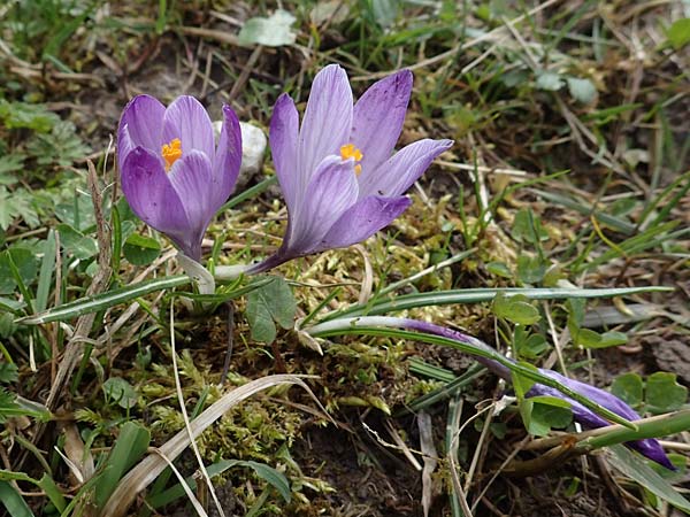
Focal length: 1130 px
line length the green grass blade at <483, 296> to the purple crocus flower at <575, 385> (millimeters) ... 26
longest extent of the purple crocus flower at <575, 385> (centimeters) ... 6
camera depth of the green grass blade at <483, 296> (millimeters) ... 230
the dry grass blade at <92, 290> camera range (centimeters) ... 22
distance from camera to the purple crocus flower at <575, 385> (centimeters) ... 22
